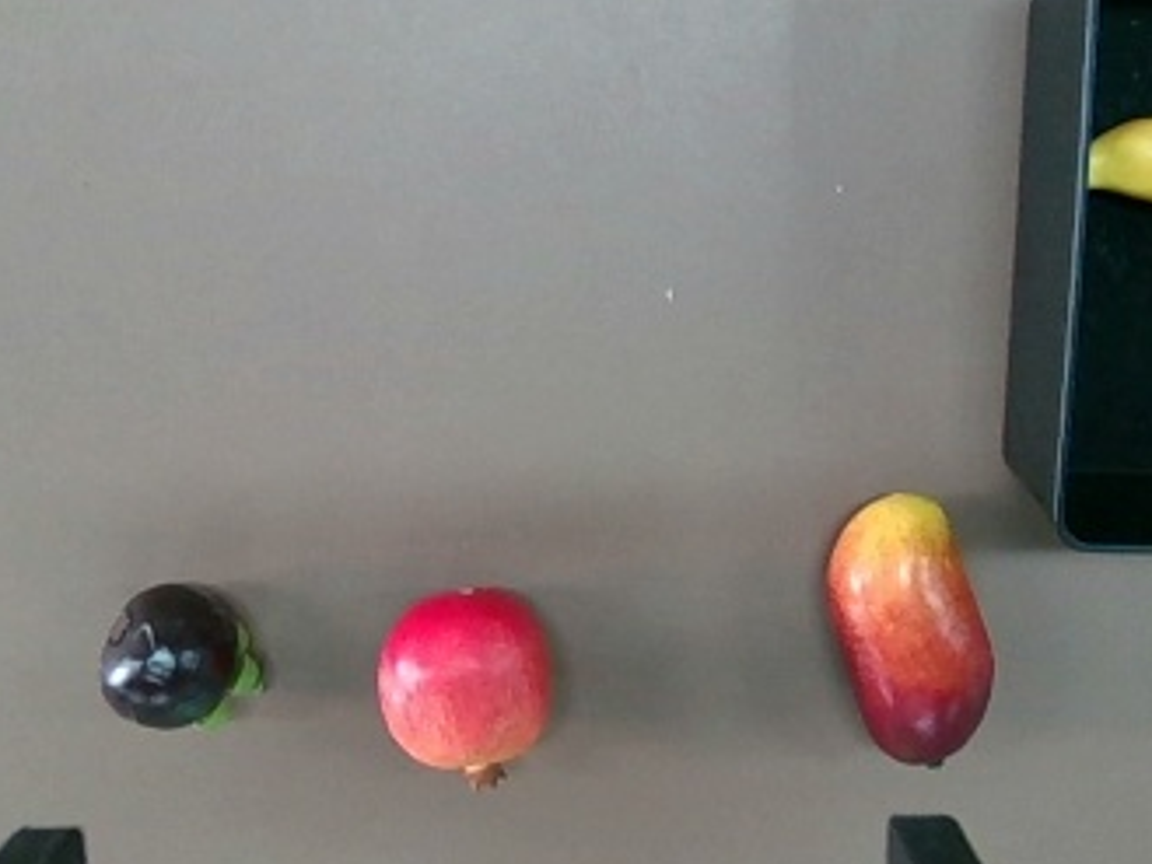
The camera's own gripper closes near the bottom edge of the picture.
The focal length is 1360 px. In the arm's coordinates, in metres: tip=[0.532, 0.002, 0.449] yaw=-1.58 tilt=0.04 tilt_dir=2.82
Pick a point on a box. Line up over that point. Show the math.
Box: at (1045, 292)
Spot straight below the gripper: (573, 349)
Offset right in the picture ≈ 0.194 m
Offset up in the picture ≈ 0.029 m
Picture right, in the arm's axes = (cos(yaw), sin(yaw)) = (cos(-1.58), sin(-1.58)) = (-0.009, -1.000)
Picture up, in the arm's axes = (-sin(yaw), cos(yaw)) = (1.000, -0.009)
Move = offset right × picture right + offset up × picture up = 0.194 × (-0.009, -1.000) + 0.029 × (1.000, -0.009) = (0.027, -0.194) m
New position = tip + move = (0.532, 0.002) + (0.027, -0.194) = (0.559, -0.192) m
Distance to move = √(0.027² + (-0.194)²) = 0.196 m
Lined up already (within 0.02 m)? 0.196 ≥ 0.02, so no
